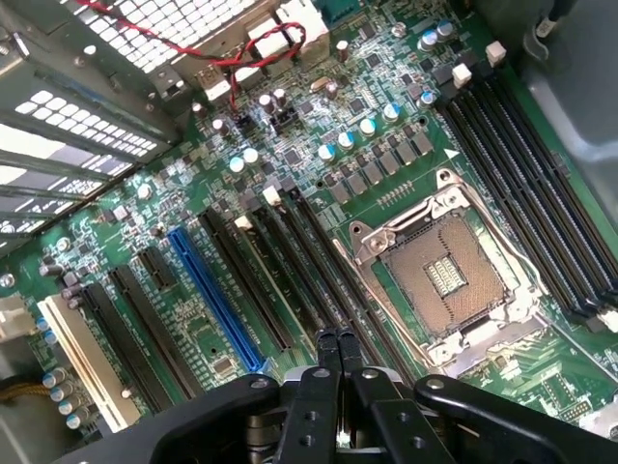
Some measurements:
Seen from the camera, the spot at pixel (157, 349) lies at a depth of 21 cm.
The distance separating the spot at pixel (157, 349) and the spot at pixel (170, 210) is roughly 8 cm.
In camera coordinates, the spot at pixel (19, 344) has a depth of 22 cm.
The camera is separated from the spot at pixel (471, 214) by 21 cm.
